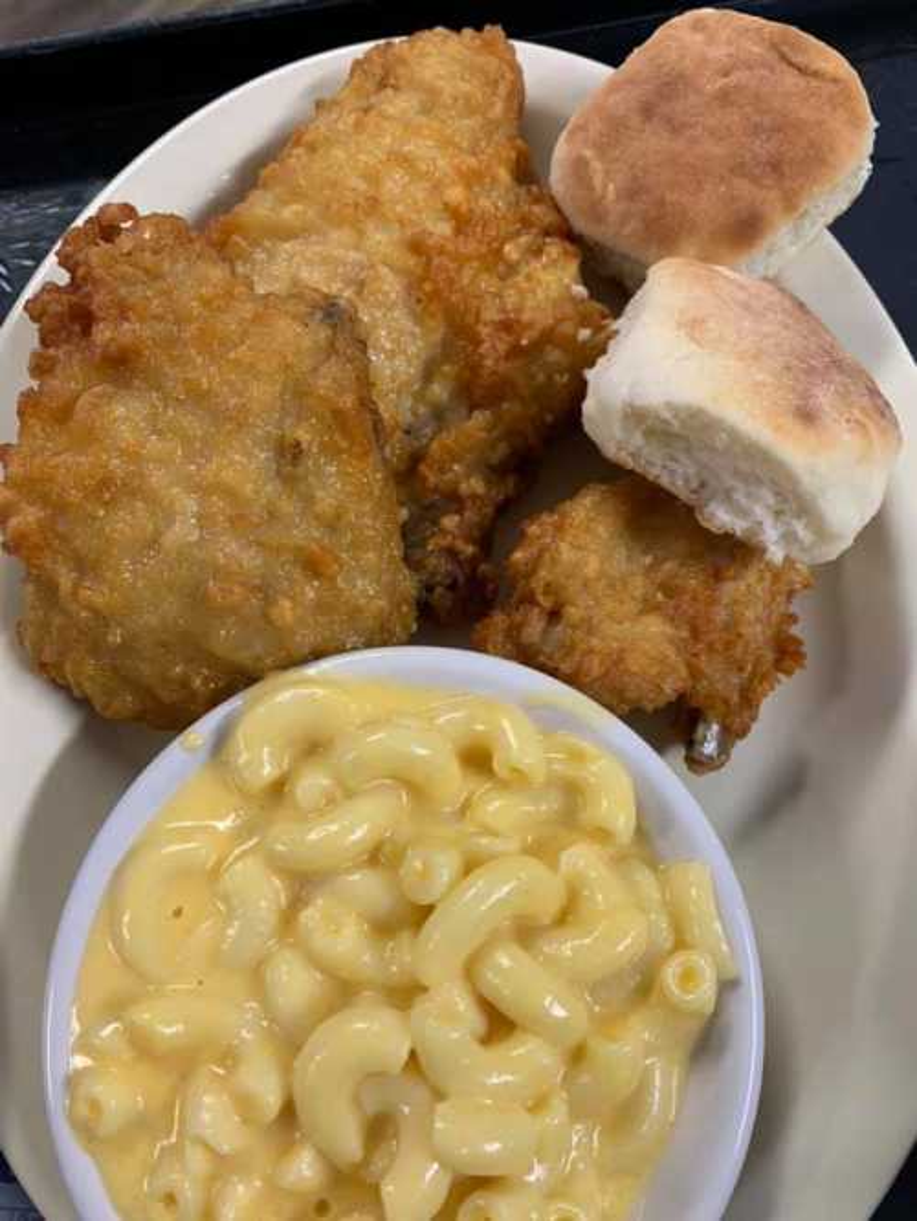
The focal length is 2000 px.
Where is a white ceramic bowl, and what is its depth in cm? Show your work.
Pixel: (666, 824)
Opposite edges: (88, 857), (760, 978)
Size in pixels = sqrt((760 - 88)^2 + (978 - 857)^2) = 683 px
Physical size ≈ 12.3 cm
Distance from the camera = focal length * physical size / size in pixels = 2000 * 12.3 / 683 = 36.0 cm
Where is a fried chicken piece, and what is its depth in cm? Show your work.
Pixel: (437, 281)
Opposite edges: (382, 44), (486, 589)
Size in pixels = sqrt((486 - 382)^2 + (589 - 44)^2) = 555 px
Physical size ≈ 11.7 cm
Distance from the camera = focal length * physical size / size in pixels = 2000 * 11.7 / 555 = 42.2 cm
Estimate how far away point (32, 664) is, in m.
0.40
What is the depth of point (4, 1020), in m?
0.39
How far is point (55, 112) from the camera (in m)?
0.50
